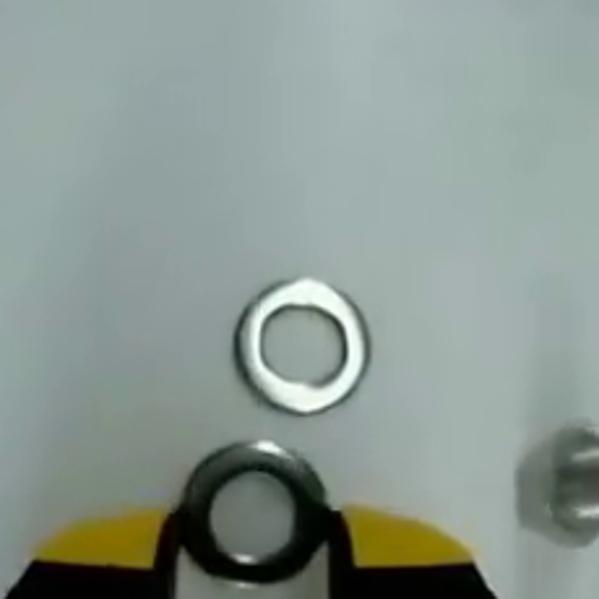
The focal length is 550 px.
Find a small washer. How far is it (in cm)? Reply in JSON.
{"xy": [306, 292], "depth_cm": 15.0}
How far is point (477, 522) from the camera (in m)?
0.12
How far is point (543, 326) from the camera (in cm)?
14.6
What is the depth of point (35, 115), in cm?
17.8
